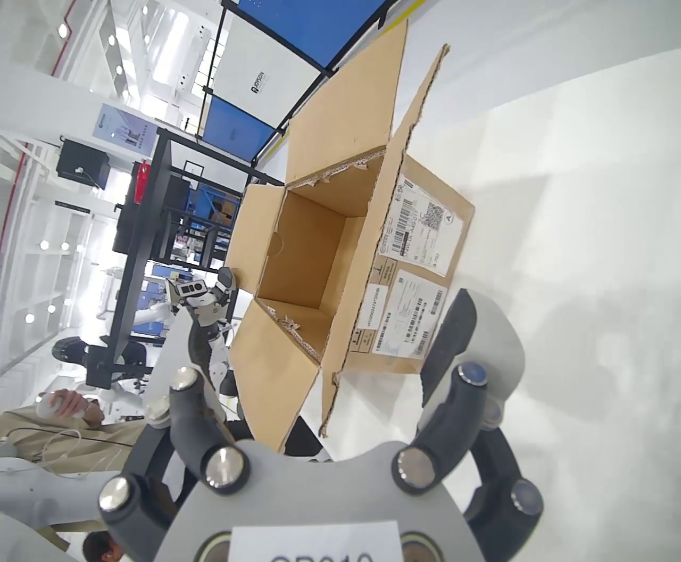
| measured depth of point column 187, row 360 | 0.09 m |
| measured depth of the box @ column 308, row 250 | 0.55 m |
| measured depth of point column 114, row 124 | 3.10 m |
| measured depth of point column 511, row 110 | 0.31 m |
| measured depth of point column 488, row 181 | 0.32 m |
| measured depth of point column 512, row 178 | 0.29 m |
